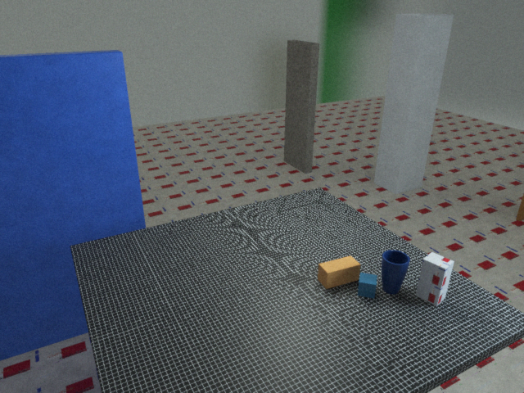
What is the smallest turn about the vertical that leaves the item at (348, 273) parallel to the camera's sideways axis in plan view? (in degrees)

about 23 deg

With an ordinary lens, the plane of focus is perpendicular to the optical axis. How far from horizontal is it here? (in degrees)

about 65 deg

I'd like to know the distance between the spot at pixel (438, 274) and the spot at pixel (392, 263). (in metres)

about 0.110 m

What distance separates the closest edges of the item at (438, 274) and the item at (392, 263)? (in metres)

about 0.029 m

